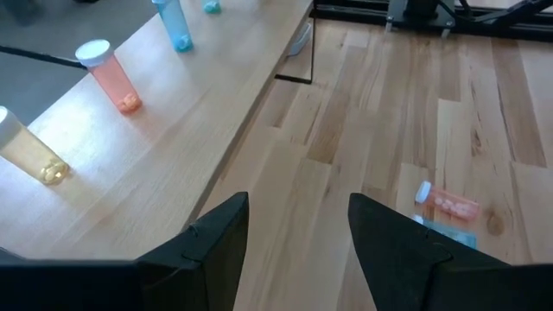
If you reflected this image in a mirror held along its side edge, would the reflection show the blue bottle at pixel <183, 46> to the left or right of the cap at pixel <92, 53>? left
After trading the spots of the pink bottle at pixel <433, 197> and the cap at pixel <92, 53>, which way would the pink bottle at pixel <433, 197> have moved in the picture, left or right? left
On which side of the blue bottle at pixel <183, 46>, right or left as the camera sees it, should a brace go so it doesn't tip when the gripper pushes it sideways? left
Should the gripper head right in the camera's view if it wants to get sideways closer to the pink bottle at pixel <433, 197>? yes
If the camera were focused on the pink bottle at pixel <433, 197>, would switching to the cap at pixel <92, 53> mean focusing nearer? yes
